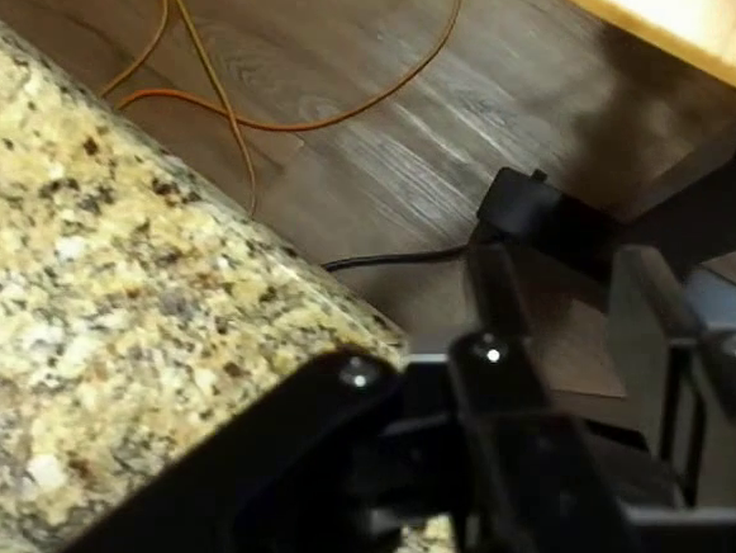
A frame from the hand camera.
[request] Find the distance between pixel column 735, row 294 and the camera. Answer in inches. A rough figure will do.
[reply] 46in
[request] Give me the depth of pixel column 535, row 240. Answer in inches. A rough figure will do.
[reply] 46in
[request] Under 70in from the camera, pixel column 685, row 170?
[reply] Yes
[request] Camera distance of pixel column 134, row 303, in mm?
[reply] 403mm
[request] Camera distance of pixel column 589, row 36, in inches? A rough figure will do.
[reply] 51in
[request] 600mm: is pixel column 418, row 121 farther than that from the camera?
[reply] Yes
